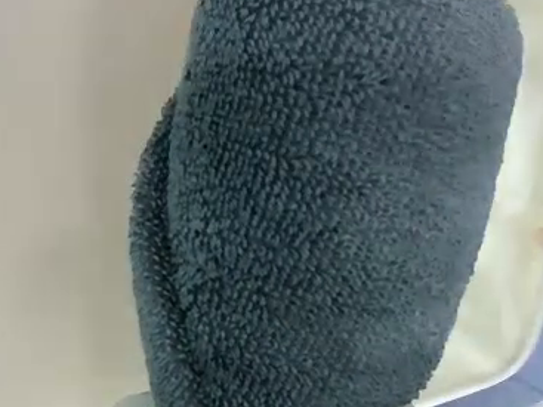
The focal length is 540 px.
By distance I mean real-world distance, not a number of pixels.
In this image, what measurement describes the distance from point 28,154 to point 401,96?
26.9cm

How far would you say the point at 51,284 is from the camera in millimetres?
331

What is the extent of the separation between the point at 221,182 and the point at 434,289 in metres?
0.047

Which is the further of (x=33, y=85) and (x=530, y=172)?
(x=530, y=172)

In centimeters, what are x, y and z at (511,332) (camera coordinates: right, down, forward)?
(18.8, 9.9, 38.4)

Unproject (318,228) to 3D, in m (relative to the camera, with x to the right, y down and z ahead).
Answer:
(0.008, 0.004, 0.095)

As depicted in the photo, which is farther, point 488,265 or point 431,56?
point 488,265

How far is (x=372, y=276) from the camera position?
98 millimetres

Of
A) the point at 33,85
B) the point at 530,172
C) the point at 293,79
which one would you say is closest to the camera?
the point at 293,79

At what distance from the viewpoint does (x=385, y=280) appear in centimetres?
9.9

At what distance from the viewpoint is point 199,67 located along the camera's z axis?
0.323ft

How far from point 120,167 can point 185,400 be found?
25.0 cm

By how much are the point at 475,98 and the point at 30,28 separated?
26.6 centimetres

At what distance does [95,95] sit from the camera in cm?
30.7

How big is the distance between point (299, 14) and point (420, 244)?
48 mm

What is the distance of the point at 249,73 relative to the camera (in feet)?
0.306

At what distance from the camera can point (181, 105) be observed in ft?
0.334

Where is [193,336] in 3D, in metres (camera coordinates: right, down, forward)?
(-0.015, 0.025, 0.099)

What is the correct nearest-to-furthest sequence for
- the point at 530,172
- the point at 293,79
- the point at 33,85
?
the point at 293,79 < the point at 33,85 < the point at 530,172

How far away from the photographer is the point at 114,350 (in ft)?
1.202

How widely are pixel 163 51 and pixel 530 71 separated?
265mm

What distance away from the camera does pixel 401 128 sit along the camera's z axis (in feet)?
0.307

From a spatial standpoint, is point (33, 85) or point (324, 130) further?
point (33, 85)
